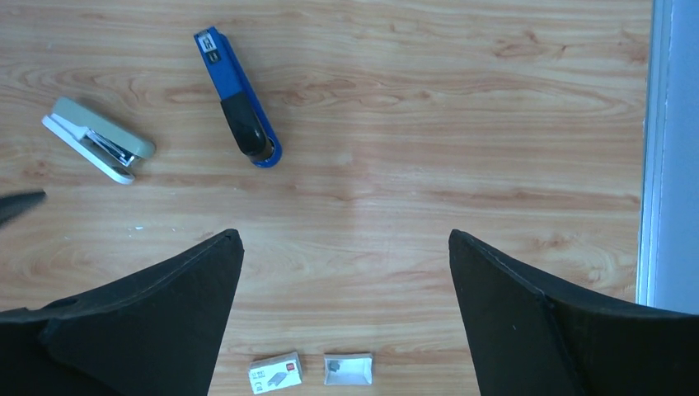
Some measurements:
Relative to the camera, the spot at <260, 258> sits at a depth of 0.400 metres.
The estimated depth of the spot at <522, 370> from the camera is 0.085 metres.
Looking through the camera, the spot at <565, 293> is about 0.078 metres away.
